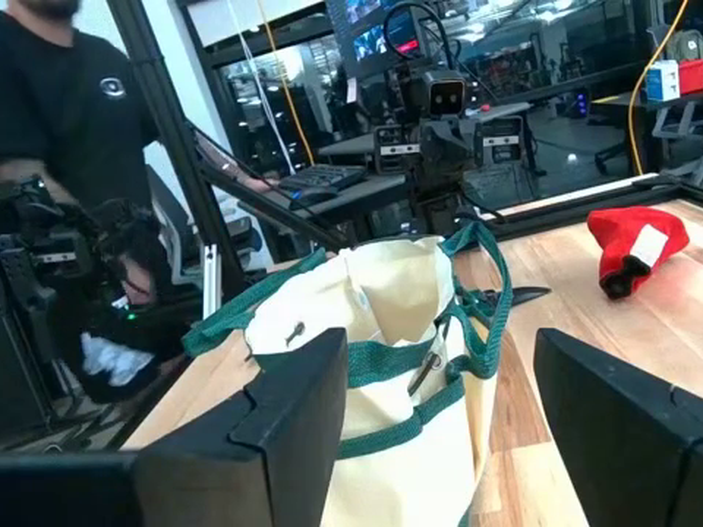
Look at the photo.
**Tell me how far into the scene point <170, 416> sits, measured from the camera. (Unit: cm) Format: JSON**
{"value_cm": 51.2}

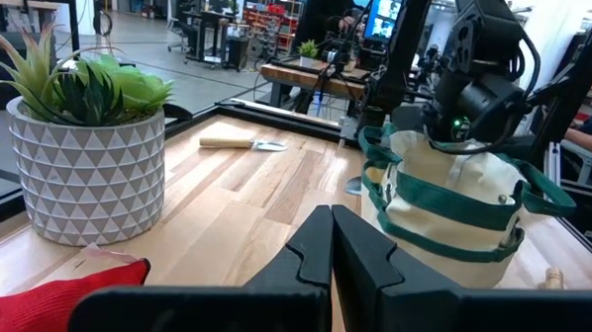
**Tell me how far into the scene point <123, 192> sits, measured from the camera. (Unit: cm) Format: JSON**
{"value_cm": 30.8}

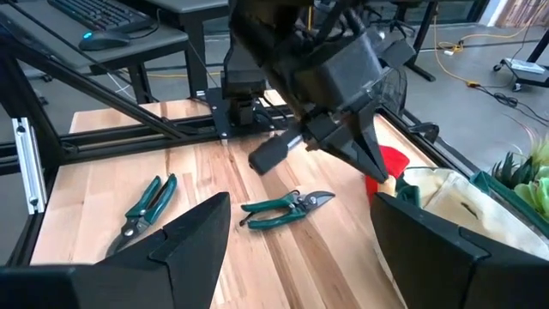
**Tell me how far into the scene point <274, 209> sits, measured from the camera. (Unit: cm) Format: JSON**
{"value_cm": 47.4}

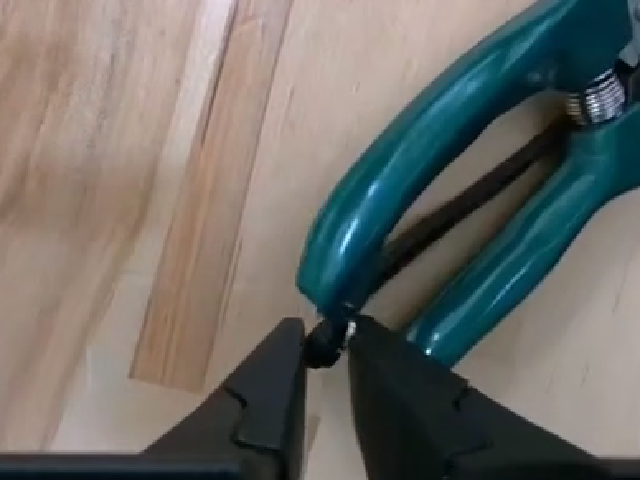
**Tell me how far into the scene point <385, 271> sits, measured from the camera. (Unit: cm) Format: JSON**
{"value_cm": 11.9}

